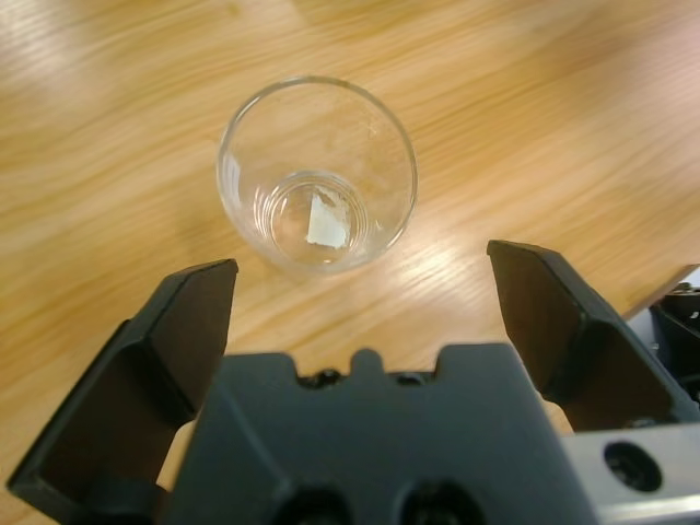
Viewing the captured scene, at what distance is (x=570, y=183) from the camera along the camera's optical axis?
232mm

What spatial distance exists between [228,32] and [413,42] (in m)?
0.118

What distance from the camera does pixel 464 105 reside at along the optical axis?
0.220m

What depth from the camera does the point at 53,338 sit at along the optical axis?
0.555ft

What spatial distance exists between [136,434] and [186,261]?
13.0 centimetres

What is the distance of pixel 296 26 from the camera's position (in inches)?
7.97

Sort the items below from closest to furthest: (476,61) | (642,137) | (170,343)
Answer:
(170,343), (476,61), (642,137)

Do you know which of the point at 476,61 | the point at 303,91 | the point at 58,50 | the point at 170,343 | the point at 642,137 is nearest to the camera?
the point at 170,343

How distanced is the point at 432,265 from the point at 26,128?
0.803 feet

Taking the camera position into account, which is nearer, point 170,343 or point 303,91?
point 170,343

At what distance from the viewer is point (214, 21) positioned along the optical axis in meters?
0.193

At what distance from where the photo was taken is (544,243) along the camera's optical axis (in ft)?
0.738

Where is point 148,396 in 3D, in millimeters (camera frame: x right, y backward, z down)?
(-49, -76, 27)

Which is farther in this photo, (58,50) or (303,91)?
(58,50)

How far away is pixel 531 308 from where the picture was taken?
0.300 feet

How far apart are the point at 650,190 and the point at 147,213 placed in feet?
1.142

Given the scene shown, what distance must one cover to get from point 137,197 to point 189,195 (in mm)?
27

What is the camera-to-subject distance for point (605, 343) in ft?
0.232

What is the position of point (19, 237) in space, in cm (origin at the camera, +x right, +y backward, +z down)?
(-18.1, -16.9, -2.4)

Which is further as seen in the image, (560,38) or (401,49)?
(560,38)

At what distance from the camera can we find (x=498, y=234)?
0.719 ft

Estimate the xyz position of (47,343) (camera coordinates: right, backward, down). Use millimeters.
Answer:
(-164, -168, 32)

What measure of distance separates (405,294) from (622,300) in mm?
165
